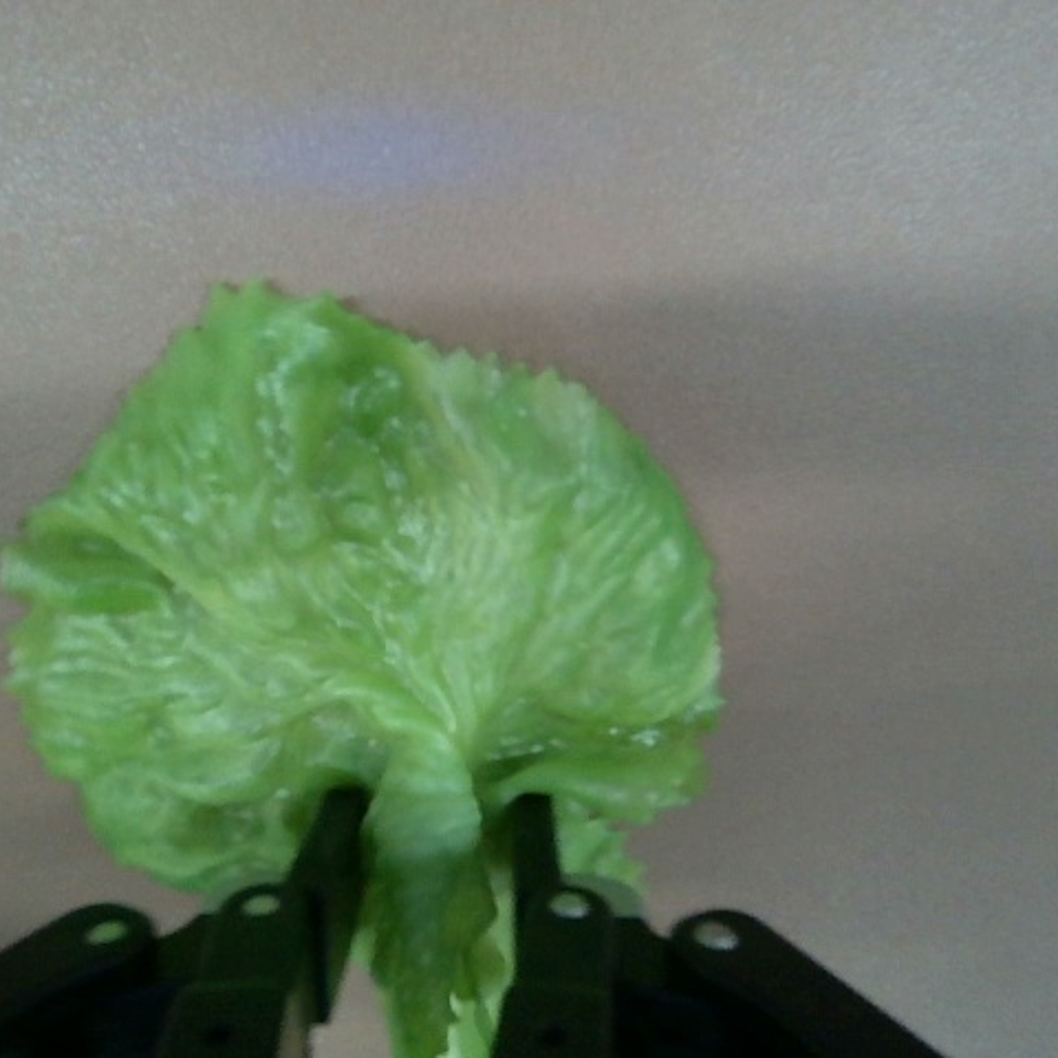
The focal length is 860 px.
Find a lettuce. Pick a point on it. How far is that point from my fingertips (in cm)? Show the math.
Where the fingertips would meet: at (440, 842), depth ≈ 16.4 cm
Lettuce: at (347, 552), depth ≈ 12.6 cm
Ahead = object depth - fingertip depth = 12.6 - 16.4 = -3.8 cm
Right of the fingertips ≈ -1.1 cm
Down from the fingertips ≈ -5.7 cm
Total distance = √(ahead² + right² + down²) = √((-3.8)² + (-1.1)² + (-5.7)²) = 6.9 cm
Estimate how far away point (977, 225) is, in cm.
13.6
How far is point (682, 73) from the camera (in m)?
0.126
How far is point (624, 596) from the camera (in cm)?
13.2
